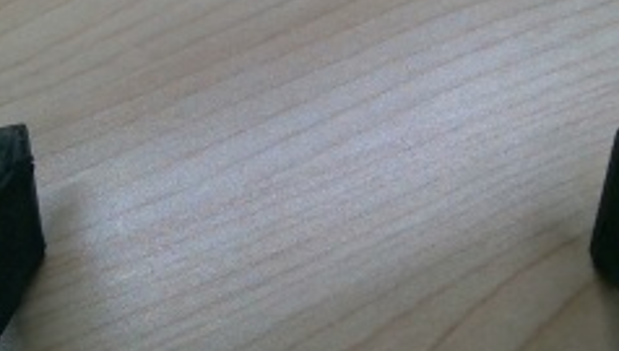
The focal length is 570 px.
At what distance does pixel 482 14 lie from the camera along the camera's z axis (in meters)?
0.116

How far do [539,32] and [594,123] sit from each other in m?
0.021

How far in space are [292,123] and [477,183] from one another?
34mm

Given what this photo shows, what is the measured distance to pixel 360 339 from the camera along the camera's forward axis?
0.303ft

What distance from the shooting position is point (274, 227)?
9.7cm

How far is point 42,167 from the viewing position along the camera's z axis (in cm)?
9.8

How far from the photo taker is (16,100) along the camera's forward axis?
0.334 feet

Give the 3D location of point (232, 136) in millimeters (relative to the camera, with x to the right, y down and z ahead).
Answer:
(-14, -7, 102)

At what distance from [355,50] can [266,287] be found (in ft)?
0.160

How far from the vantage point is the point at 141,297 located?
0.092 metres

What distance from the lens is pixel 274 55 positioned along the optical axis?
109mm

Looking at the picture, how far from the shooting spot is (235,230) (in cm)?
9.7

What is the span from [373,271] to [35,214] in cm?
5.4

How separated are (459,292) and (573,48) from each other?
55 millimetres

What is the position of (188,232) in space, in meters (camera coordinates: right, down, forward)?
(-0.021, 0.010, 0.096)

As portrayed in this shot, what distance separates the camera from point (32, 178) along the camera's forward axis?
0.078m

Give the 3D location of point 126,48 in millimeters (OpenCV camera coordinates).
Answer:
(-36, -25, 107)
